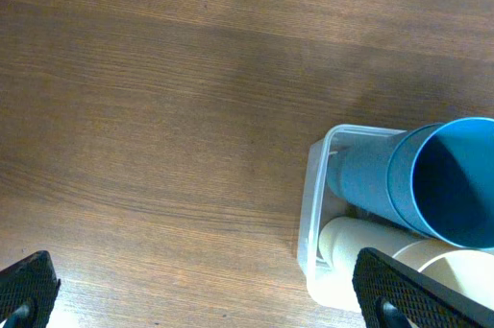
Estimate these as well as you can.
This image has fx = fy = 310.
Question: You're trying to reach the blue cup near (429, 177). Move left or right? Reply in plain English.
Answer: With the gripper as reference, the blue cup near (429, 177) sits to the right.

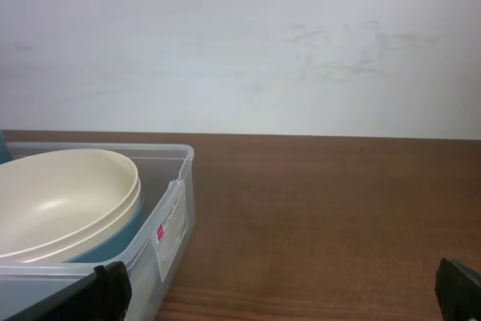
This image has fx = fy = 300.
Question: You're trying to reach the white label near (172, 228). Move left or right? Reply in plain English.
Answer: With the gripper as reference, the white label near (172, 228) sits to the left.

